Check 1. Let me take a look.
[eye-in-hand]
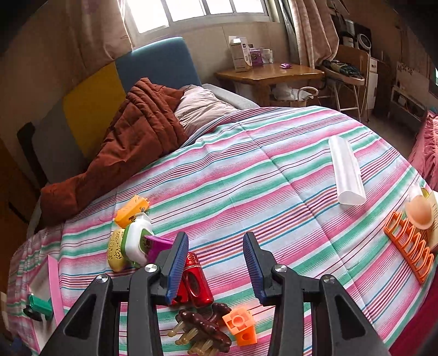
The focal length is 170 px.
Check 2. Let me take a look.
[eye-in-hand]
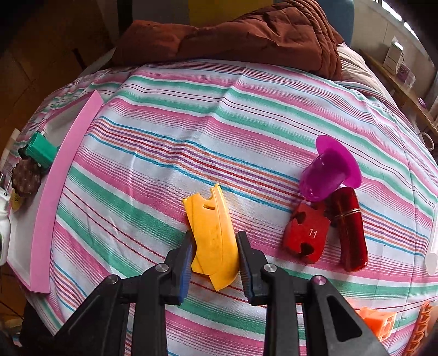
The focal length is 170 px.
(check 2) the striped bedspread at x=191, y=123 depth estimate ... 0.172 m
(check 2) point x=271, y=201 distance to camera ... 0.134 m
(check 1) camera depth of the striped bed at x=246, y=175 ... 0.284 m
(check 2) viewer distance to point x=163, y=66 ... 0.241 m
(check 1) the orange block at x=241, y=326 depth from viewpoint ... 0.101 m
